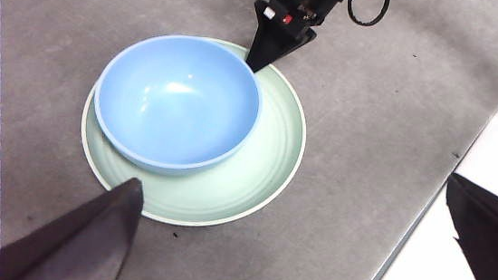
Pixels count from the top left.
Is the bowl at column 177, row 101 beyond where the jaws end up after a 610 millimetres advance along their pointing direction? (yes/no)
No

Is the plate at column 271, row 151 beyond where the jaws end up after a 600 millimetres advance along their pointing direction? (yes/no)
No

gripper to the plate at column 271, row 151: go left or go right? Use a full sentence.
With the gripper as reference, the plate at column 271, row 151 sits to the left.

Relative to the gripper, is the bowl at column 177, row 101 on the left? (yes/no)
Yes

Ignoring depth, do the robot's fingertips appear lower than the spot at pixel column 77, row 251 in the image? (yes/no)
No.

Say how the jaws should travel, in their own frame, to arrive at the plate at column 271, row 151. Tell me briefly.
It's 28 millimetres left, 141 millimetres down and 274 millimetres forward.

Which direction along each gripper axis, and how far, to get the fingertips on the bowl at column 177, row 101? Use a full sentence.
Move the gripper 127 millimetres left, 93 millimetres down and 296 millimetres forward.

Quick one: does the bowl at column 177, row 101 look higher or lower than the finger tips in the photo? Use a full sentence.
In the photo, the bowl at column 177, row 101 appears higher than the finger tips.

